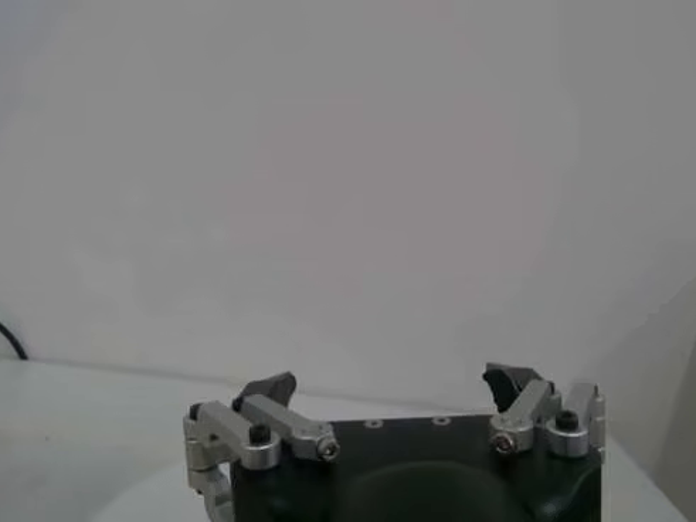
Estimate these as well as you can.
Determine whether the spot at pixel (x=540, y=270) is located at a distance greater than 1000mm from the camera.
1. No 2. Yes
1.
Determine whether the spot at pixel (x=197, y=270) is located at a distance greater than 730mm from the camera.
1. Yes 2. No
2.
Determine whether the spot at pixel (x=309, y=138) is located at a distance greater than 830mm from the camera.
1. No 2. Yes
1.
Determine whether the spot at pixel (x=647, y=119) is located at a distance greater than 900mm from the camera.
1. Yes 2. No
2.
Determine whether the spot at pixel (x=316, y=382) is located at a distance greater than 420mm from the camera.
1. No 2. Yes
2.
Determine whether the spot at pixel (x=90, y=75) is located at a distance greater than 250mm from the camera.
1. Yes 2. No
1.
